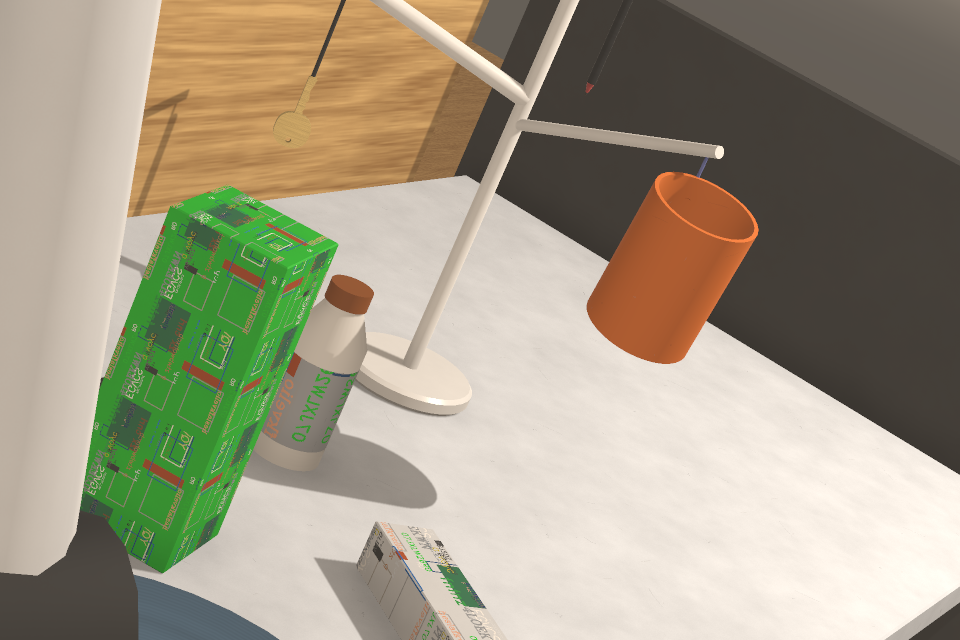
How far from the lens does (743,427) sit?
1.928 meters

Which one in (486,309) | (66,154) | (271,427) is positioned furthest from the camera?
(486,309)

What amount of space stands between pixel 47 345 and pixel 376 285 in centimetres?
105.6

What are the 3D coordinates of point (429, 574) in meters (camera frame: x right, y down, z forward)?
(-0.031, 0.154, 1.371)

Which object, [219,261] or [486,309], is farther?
[486,309]

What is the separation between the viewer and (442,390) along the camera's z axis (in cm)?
169.6

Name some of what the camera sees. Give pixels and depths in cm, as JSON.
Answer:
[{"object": "key", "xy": [295, 121], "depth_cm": 162.5}, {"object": "bottle", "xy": [318, 378], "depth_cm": 148.1}]

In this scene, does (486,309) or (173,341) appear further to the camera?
(486,309)

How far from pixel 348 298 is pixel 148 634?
317 millimetres

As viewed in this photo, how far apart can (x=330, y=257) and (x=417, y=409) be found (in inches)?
14.84

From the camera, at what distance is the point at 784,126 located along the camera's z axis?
82.16 inches

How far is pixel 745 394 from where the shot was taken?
2006 mm

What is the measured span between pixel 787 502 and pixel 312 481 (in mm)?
475

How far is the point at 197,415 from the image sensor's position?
50.59 inches

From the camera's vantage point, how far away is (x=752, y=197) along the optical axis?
2111 mm

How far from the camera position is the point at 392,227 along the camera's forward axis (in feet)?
6.654

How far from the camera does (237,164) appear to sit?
2.016m

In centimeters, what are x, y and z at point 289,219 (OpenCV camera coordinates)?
(-11.1, -5.9, 131.7)
